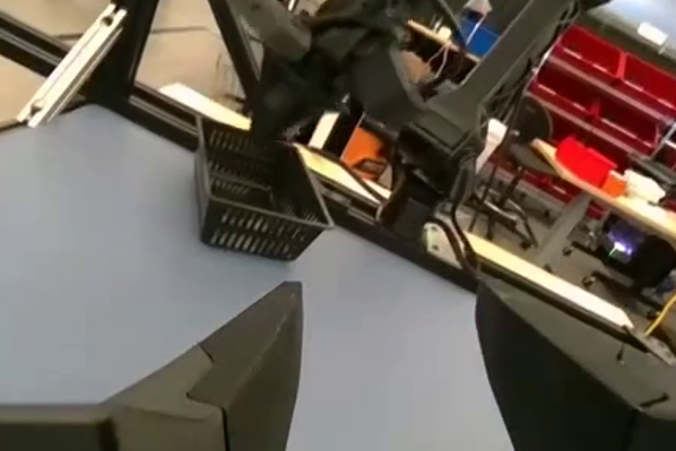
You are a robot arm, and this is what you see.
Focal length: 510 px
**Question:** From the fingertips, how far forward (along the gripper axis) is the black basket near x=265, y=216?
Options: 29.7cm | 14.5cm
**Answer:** 29.7cm

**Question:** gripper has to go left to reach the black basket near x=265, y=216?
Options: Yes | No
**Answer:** Yes

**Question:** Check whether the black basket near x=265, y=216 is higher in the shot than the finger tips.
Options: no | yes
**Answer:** yes

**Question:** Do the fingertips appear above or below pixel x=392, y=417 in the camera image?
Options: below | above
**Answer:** above

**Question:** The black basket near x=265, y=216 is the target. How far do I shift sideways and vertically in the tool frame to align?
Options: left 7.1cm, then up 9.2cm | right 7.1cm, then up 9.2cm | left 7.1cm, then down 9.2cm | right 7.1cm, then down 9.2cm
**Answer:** left 7.1cm, then down 9.2cm

